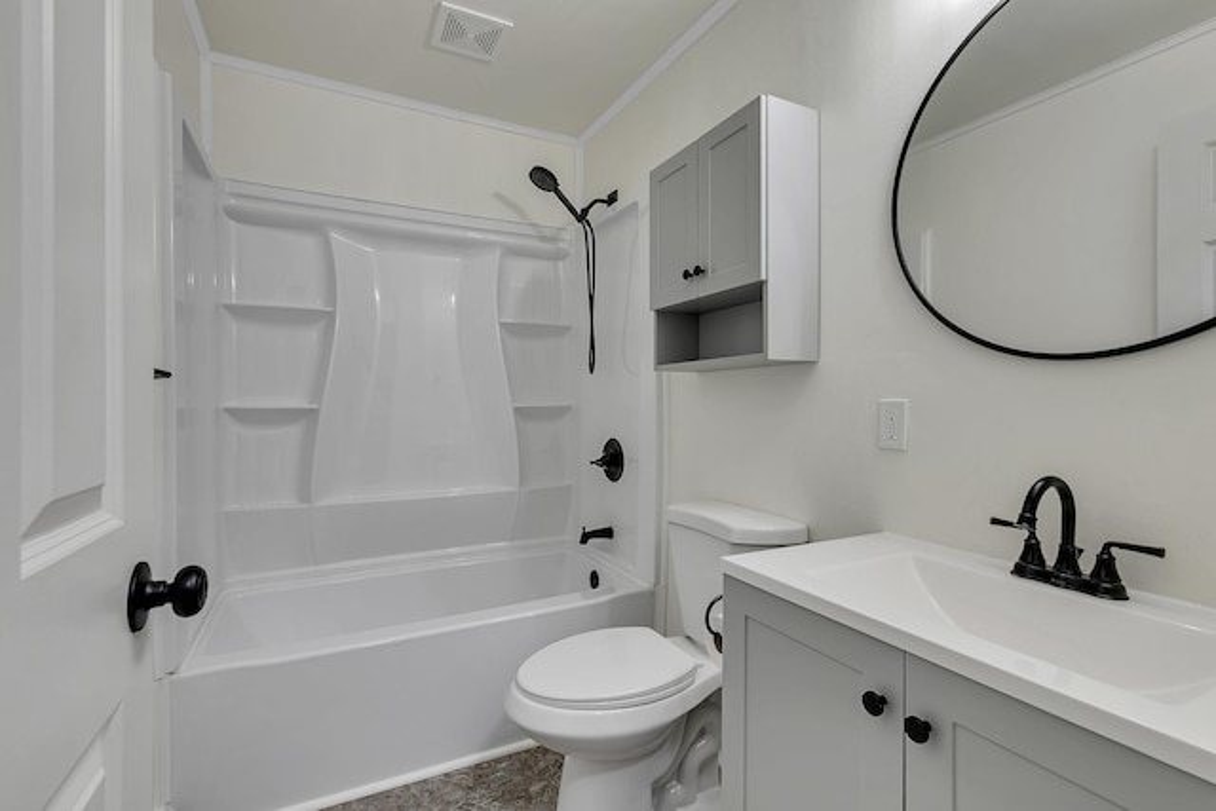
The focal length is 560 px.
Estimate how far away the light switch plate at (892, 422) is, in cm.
127.8
